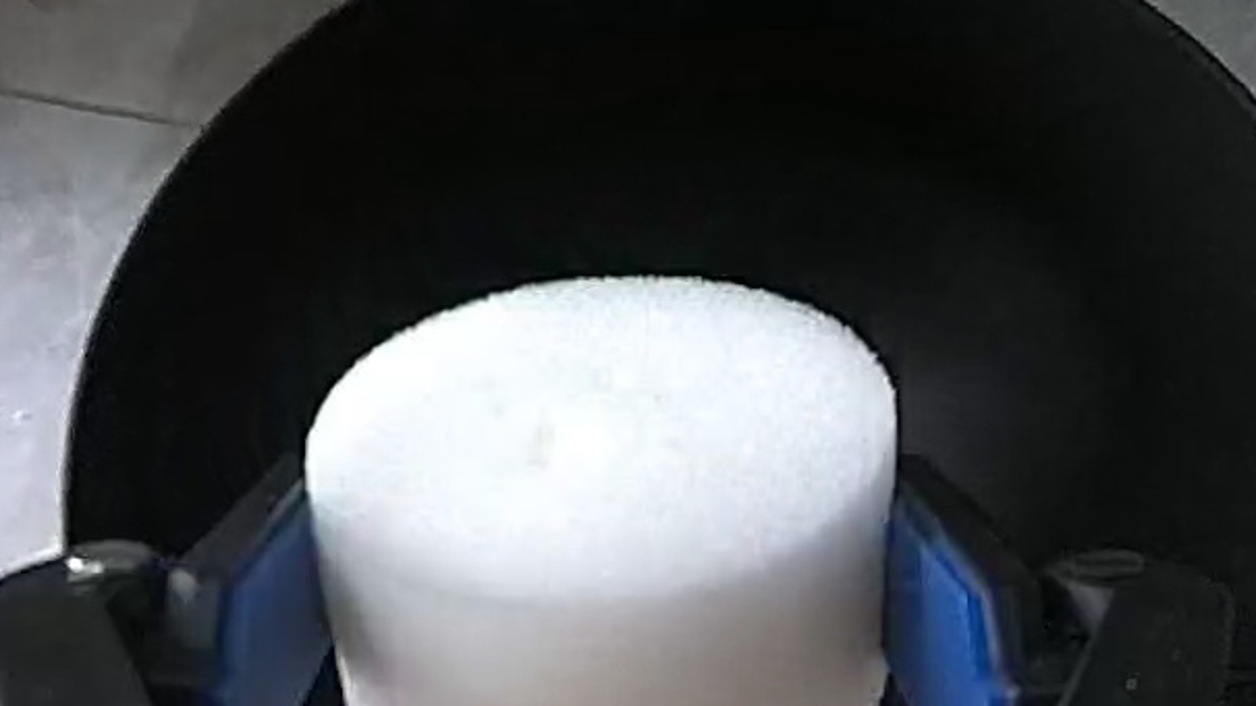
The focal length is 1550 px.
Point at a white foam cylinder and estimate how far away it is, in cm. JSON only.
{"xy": [605, 501], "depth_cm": 11.8}
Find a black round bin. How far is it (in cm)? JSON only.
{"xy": [750, 210], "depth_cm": 33.7}
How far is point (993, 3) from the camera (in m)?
0.286
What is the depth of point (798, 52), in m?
0.315
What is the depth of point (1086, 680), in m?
0.081
